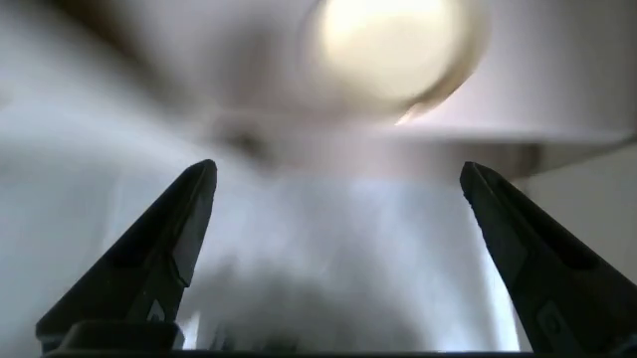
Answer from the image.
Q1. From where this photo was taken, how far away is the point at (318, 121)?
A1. About 13.6 in.

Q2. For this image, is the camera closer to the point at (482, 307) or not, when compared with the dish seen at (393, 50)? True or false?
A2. False.

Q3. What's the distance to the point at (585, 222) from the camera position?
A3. About 13.6 in.

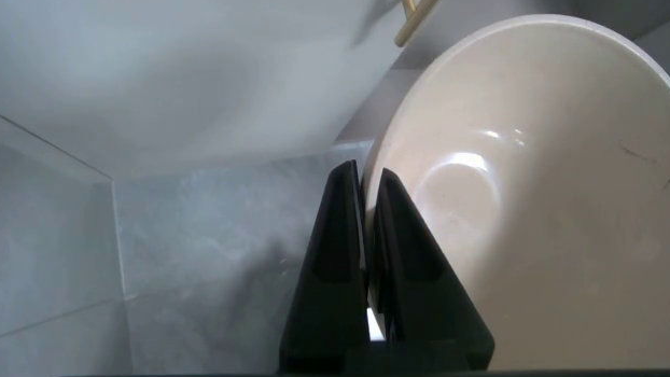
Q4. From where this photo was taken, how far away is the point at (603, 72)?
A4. About 5.6 in.

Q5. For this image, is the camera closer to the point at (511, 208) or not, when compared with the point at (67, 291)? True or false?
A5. True.

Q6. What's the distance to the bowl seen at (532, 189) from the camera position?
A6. About 6.8 in.

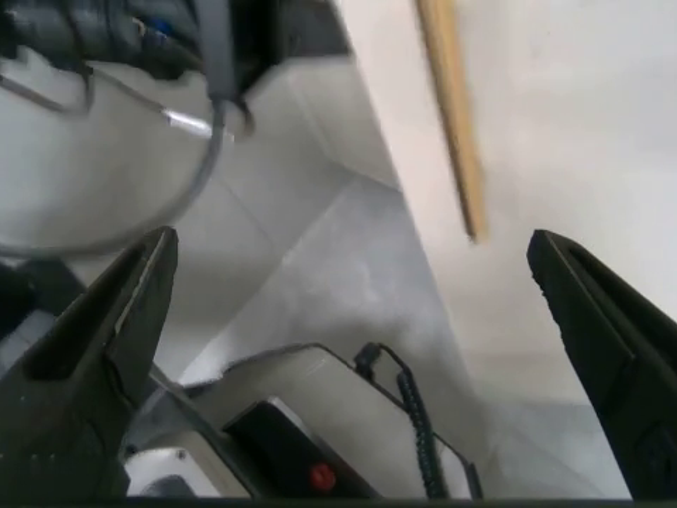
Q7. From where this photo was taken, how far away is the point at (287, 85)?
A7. About 32.9 in.

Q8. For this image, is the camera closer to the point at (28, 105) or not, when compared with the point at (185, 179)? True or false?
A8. True.

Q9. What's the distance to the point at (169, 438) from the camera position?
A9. About 15.4 in.

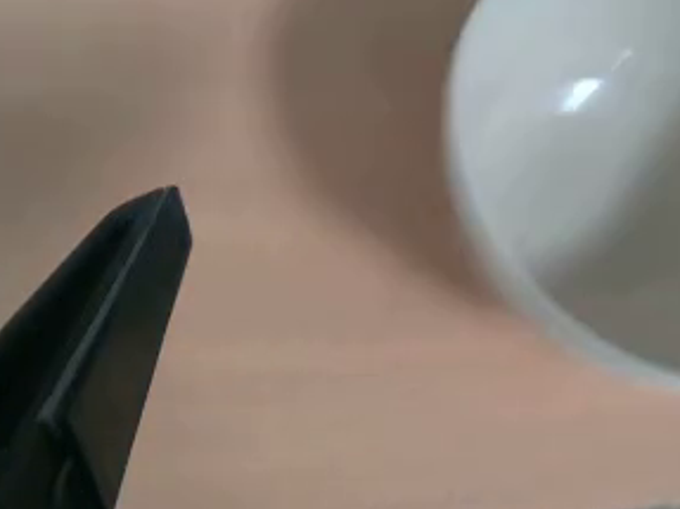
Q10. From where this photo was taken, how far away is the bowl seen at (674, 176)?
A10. About 11.0 in.

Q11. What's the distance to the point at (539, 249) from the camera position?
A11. About 11.1 in.

